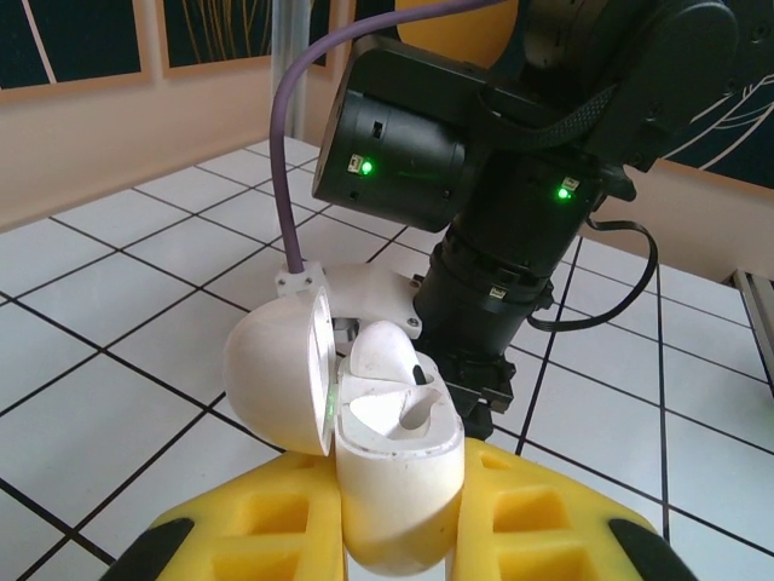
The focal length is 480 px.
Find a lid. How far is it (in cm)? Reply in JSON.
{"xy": [281, 350], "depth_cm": 7.4}
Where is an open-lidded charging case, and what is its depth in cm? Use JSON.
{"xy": [382, 404], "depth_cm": 7.9}
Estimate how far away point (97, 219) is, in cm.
49.5
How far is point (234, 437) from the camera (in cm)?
31.0
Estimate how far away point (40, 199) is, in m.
0.516
